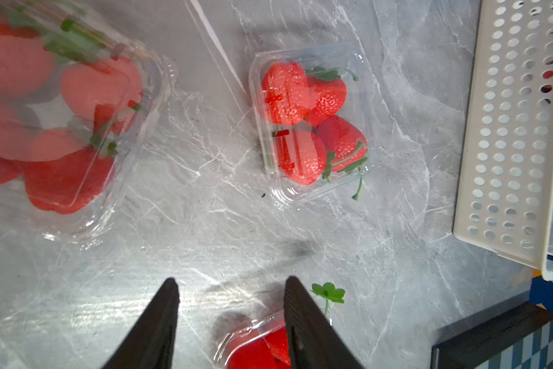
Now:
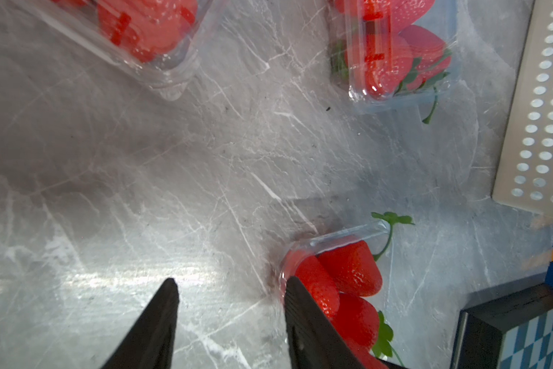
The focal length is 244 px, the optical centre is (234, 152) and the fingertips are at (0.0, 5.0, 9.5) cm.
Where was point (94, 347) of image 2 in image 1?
out of view
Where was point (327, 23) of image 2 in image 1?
[254, 123]
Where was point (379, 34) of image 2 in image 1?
[289, 145]
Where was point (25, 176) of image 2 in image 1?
out of view
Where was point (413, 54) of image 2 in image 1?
[327, 151]
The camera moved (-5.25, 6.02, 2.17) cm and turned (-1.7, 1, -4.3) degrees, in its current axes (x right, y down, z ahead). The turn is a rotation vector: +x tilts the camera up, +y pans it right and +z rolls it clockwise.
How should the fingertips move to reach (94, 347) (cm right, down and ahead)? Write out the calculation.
Same point in image 1: out of view, so can't triangulate
Estimated depth ≈ 13.2 cm
Right of the camera ≈ -7.6 cm
Down from the camera ≈ 9.9 cm
From the fingertips = (right, down, depth) - fingertips = (-7.6, 9.9, 13.2) - (0.0, 5.0, 9.5) = (-7.6, 4.9, 3.7) cm
Would the fingertips close on that exact spot? no
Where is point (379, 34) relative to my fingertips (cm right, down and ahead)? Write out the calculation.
Same point in image 1: (289, 145)
Lens distortion: small
Without the rotation = (289, 145) rotated by (1.7, -1, 4.3) degrees = (285, 142)
Disparity in y = 142 - 34 = 108 px
Pixels from centre = 142 - 152 = -10 px
Depth = (focal length · move down - pixels from centre · move ahead) / disparity = (244 · 6.02 - (-10) · 2.17) / 108 = (1468.88 - (-21.7)) / 108 = 1490.58 / 108 = 13.8 cm
Right of the camera ≈ 8.2 cm
Down from the camera ≈ -6.3 cm
From the fingertips = (right, down, depth) - fingertips = (8.2, -6.3, 13.8) - (0.0, 5.0, 9.5) = (8.2, -11.3, 4.3) cm
Would the fingertips close on that exact spot? no
